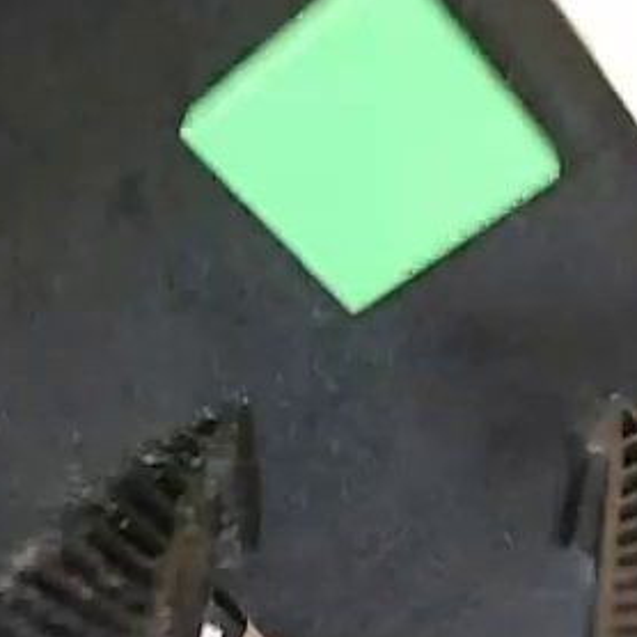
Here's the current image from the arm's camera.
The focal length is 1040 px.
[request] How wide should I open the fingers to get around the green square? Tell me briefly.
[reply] It's about 3.6 cm across.
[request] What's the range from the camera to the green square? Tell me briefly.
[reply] Estimated at 13.3 cm.
